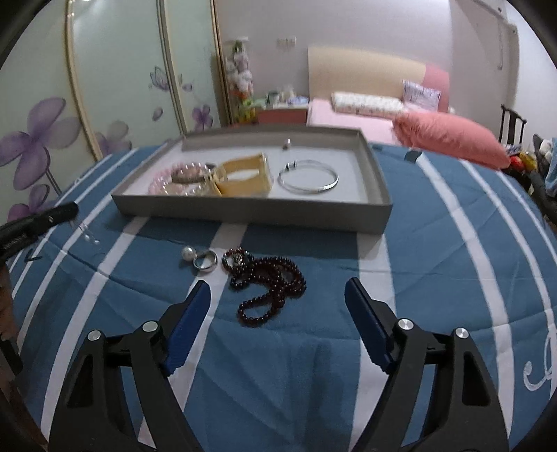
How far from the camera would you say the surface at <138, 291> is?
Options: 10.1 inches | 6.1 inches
6.1 inches

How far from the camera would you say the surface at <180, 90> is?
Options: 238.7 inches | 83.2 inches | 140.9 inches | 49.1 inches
49.1 inches

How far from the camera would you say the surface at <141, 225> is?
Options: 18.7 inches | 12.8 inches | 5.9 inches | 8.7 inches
8.7 inches

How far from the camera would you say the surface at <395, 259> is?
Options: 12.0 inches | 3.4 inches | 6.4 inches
6.4 inches

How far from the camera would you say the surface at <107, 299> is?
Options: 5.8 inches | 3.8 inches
5.8 inches

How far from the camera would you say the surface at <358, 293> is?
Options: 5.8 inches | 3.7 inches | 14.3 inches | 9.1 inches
3.7 inches

